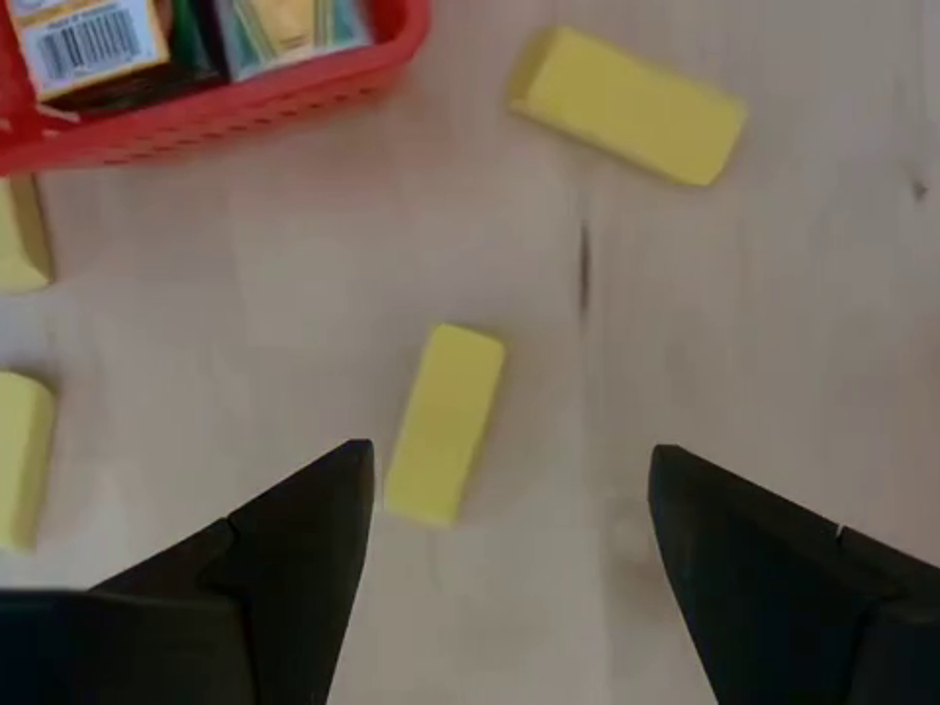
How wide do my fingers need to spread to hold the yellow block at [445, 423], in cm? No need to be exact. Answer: 2
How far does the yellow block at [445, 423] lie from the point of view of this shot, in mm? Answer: 177
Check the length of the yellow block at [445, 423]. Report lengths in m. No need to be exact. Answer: 0.06
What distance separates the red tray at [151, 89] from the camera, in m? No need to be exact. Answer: 0.17
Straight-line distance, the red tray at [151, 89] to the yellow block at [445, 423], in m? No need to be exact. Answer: 0.12
